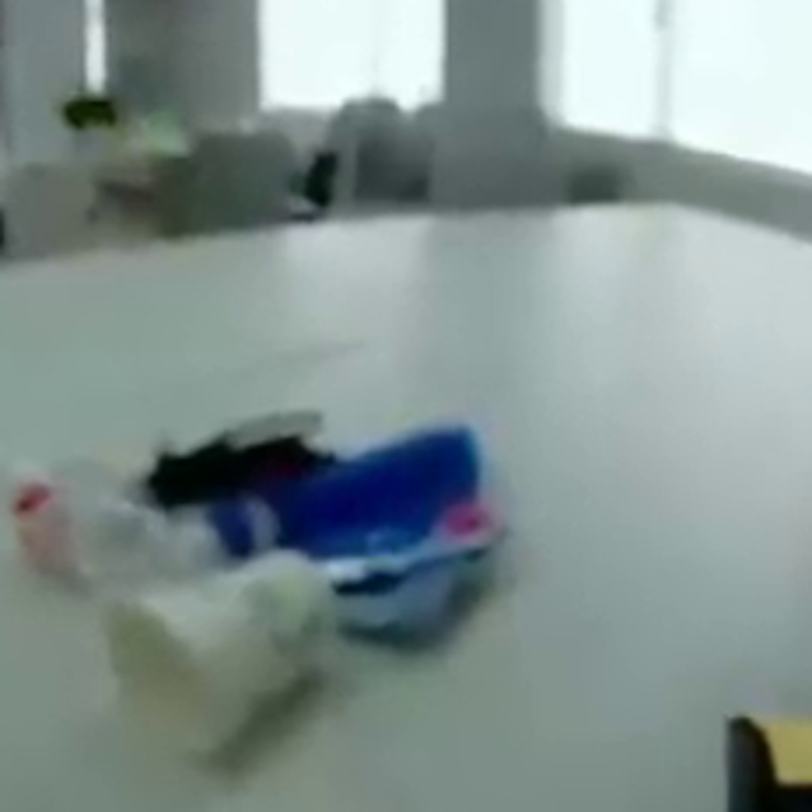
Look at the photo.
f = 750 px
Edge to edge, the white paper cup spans 6 cm.
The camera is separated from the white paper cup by 27 cm.
